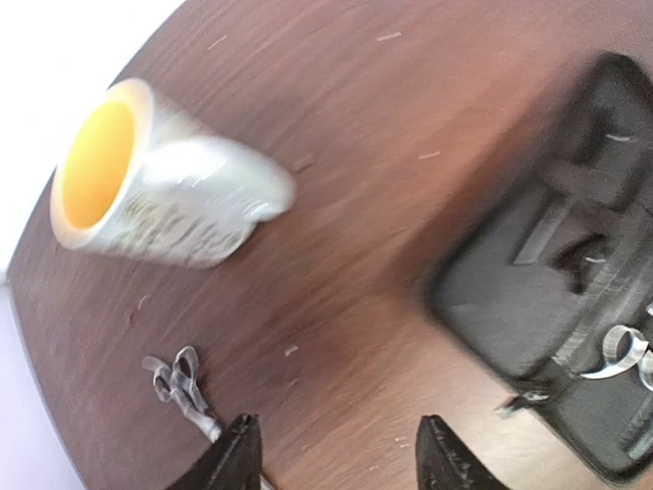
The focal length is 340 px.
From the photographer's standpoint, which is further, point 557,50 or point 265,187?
point 557,50

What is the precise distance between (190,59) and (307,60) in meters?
0.147

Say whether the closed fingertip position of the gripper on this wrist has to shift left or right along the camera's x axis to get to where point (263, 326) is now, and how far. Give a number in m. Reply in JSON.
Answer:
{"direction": "left", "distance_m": 0.051}

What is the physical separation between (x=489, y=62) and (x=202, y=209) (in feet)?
0.734

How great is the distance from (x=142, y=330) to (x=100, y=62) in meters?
0.357

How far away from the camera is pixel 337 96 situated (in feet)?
0.795

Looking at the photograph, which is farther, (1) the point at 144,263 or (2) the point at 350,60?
(1) the point at 144,263

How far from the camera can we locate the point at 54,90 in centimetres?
31.1

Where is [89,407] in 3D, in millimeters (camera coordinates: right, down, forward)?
(-274, 170, 290)

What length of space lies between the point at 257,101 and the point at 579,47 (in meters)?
0.269

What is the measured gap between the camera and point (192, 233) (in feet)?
0.627

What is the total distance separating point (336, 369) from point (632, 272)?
203mm

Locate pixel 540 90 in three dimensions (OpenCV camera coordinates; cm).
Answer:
(14.6, -11.7, 19.6)

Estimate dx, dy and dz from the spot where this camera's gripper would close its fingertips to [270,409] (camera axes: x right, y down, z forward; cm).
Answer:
(-4.7, 5.7, 13.3)

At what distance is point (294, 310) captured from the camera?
0.230 meters

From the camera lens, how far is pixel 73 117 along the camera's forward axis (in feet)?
1.184

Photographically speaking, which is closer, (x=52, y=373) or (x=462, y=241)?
(x=462, y=241)

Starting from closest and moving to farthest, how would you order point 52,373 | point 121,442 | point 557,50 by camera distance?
point 557,50 → point 121,442 → point 52,373

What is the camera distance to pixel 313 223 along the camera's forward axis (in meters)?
0.234

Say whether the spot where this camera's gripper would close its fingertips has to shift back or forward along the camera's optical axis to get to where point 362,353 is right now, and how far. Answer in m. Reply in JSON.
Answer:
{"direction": "forward", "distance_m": 0.119}

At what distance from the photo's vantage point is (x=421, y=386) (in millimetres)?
198

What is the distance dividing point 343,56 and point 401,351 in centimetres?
22.6

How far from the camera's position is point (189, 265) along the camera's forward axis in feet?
0.863

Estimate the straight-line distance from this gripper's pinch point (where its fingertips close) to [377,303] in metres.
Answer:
0.125

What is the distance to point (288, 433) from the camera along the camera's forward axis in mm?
220

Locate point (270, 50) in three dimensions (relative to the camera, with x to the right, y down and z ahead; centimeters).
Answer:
(-5.8, -18.5, 27.0)

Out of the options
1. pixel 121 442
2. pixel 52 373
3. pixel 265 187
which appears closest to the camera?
pixel 265 187
